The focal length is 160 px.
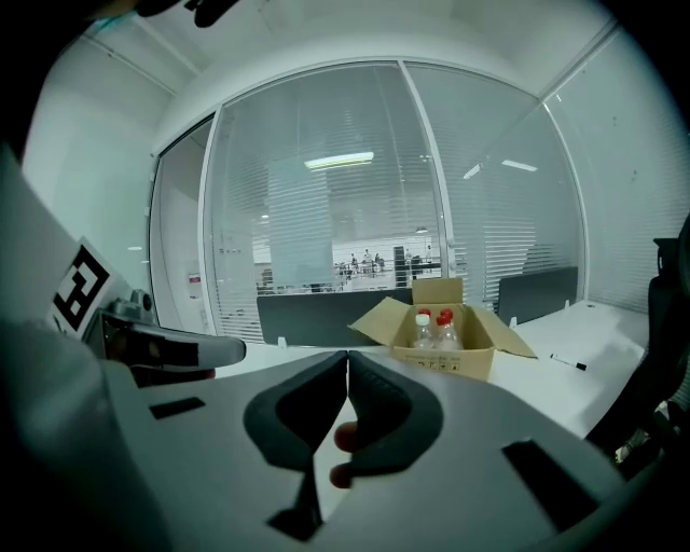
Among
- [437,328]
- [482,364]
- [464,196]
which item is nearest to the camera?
[482,364]

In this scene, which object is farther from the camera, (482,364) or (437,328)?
(437,328)

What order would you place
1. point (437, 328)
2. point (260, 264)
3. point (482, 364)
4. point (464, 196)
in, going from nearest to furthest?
point (482, 364) < point (437, 328) < point (464, 196) < point (260, 264)

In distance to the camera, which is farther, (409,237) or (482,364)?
(409,237)

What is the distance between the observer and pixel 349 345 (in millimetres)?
666

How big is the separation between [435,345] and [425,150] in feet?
2.652

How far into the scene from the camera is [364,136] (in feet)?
2.111

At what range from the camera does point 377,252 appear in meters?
0.692

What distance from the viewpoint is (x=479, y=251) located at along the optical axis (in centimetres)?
59.8

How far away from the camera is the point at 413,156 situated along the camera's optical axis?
2.052ft

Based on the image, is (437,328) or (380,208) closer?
(437,328)

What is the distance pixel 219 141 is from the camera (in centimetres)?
72.6

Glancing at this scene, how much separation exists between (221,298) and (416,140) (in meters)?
1.327

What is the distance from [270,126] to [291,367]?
113.1 centimetres

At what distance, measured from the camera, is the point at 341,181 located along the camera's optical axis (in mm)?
678

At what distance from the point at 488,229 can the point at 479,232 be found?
6.0cm

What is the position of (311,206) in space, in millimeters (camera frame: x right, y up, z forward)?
(-164, 295, 710)

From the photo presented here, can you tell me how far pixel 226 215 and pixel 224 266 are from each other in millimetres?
288

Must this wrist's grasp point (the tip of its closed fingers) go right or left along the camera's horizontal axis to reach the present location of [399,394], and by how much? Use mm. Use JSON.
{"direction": "right", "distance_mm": 27}

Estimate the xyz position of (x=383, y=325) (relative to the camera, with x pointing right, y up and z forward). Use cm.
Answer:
(8.9, -13.2, 37.6)

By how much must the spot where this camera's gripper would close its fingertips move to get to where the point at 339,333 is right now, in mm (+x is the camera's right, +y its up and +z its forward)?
(-25, -218, 560)

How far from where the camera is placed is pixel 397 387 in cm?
5.4

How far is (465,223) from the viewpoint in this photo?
0.601 metres

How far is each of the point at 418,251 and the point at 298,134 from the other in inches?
33.09

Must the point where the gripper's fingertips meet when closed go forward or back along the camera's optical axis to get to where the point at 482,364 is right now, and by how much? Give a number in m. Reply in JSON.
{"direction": "forward", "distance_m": 0.102}

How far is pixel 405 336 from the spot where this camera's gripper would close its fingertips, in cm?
38.2

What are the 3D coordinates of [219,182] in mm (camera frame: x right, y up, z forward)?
(-752, 519, 744)
